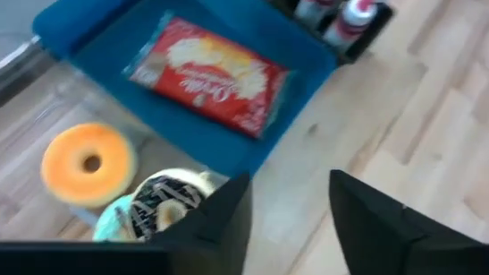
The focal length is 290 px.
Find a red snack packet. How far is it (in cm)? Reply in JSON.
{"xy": [212, 75], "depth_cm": 32.8}
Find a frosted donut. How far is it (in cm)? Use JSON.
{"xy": [153, 211], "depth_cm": 24.2}
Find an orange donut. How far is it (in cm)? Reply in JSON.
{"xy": [88, 160], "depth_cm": 28.7}
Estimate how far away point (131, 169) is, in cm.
29.2
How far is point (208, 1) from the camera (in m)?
0.374
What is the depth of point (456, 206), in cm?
37.5
